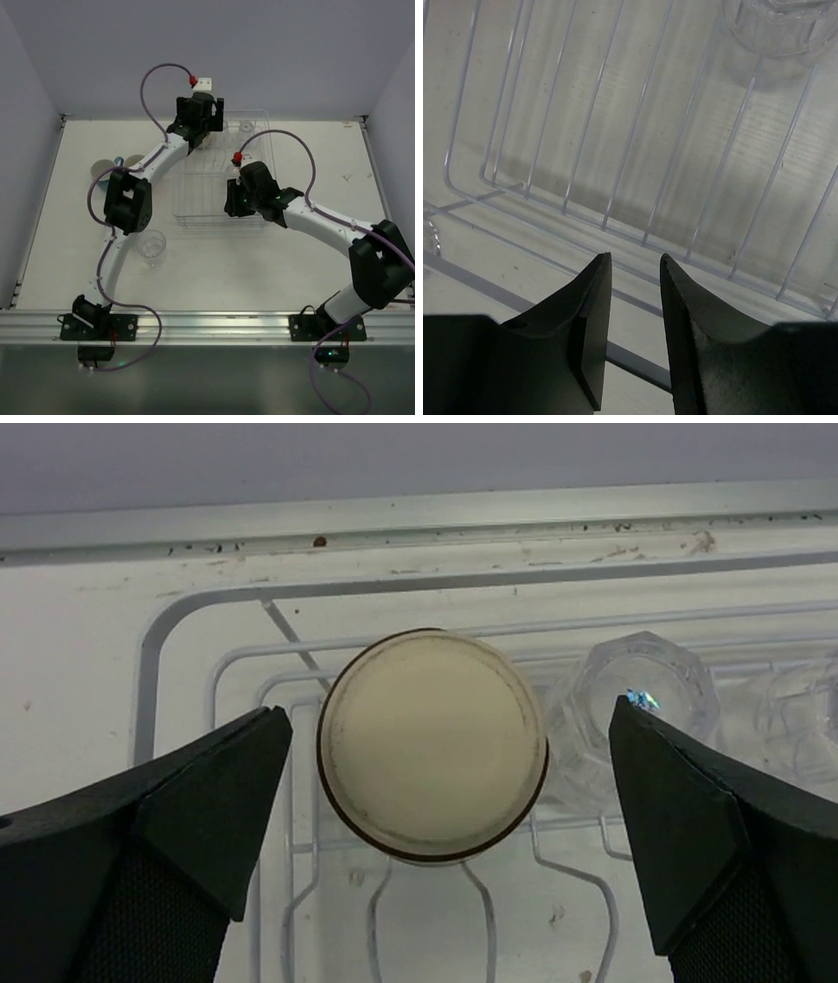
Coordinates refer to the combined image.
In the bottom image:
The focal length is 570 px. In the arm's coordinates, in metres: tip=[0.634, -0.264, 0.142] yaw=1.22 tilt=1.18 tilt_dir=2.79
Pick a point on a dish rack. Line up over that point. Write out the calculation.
Dish rack: at (185, 611)
Spot straight below the gripper: (450, 794)
Error right in the image ≈ -0.132 m
Error up in the image ≈ 0.088 m
Image right, in the arm's axes = (cos(yaw), sin(yaw)) = (cos(1.22), sin(1.22)) = (0.344, 0.939)
Image up, in the arm's axes = (-sin(yaw), cos(yaw)) = (-0.939, 0.344)
Move = error right * image right + error up * image up = -0.132 * (0.344, 0.939) + 0.088 * (-0.939, 0.344) = (-0.128, -0.094) m
New position = tip + move = (0.634, -0.264) + (-0.128, -0.094) = (0.506, -0.358) m
Distance to move = sqrt((-0.128)^2 + (-0.094)^2) = 0.159 m
Lined up before moving (within 0.02 m)? 0.159 >= 0.02, so no
